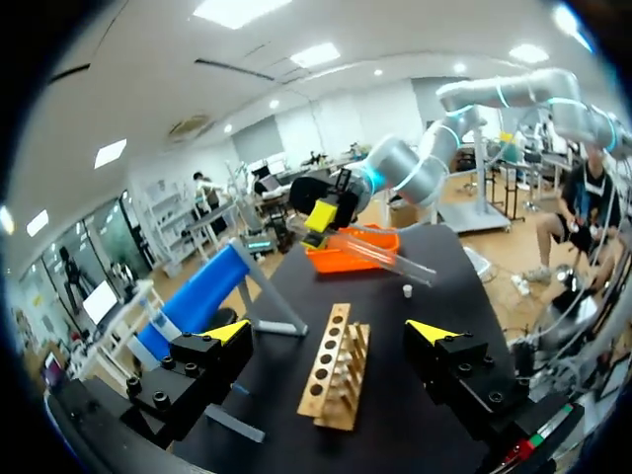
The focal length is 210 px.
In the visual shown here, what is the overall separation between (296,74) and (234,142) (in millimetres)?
3581

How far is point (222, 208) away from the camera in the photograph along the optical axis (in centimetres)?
315.0

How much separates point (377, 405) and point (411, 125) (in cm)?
544.6

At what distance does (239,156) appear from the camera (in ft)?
18.433

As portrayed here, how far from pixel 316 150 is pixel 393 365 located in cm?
554.4

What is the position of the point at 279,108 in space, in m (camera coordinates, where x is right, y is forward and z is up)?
(-1.163, 4.303, 3.469)

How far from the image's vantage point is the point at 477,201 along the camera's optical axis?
2007 millimetres

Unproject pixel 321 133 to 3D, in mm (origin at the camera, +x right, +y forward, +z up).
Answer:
(-133, 4782, 2884)

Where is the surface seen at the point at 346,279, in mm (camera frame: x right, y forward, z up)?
(60, 641, -101)

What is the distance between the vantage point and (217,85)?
199.7 centimetres

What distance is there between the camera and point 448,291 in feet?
1.526

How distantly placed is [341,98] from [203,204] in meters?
3.975

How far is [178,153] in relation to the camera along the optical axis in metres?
3.731

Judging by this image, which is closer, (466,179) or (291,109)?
(466,179)

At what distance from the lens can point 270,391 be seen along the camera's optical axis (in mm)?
356

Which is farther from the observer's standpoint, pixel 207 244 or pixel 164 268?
pixel 207 244

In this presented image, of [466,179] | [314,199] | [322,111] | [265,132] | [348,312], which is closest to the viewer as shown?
[314,199]

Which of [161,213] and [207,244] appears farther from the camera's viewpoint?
[207,244]

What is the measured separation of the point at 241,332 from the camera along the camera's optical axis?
9.0 cm

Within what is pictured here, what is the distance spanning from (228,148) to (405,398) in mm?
6762

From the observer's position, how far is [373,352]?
39.2cm

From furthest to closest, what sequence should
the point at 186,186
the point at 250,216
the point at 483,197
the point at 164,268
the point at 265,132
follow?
the point at 265,132 → the point at 186,186 → the point at 164,268 → the point at 250,216 → the point at 483,197

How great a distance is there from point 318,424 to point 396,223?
96.00 inches
